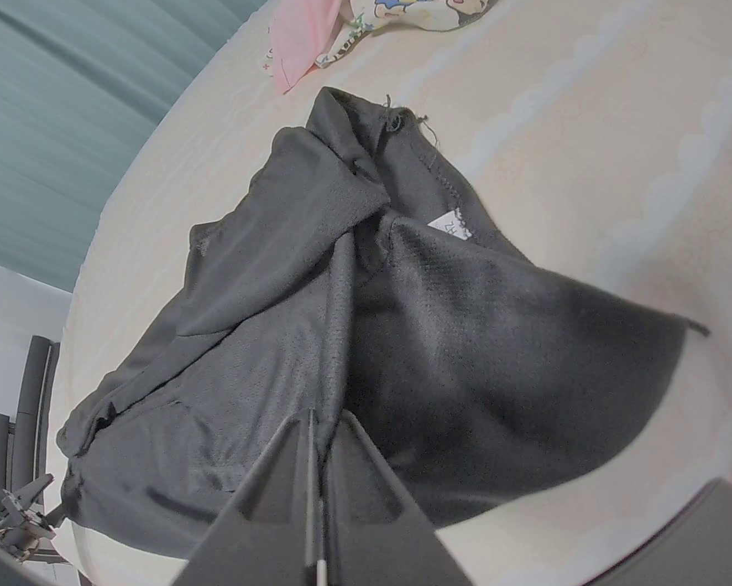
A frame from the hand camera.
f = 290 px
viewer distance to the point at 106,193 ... 49.2 inches
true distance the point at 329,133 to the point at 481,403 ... 5.4 inches
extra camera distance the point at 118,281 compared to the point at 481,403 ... 11.2 inches
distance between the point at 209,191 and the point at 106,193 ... 70.7 inches
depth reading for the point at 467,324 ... 3.9 inches
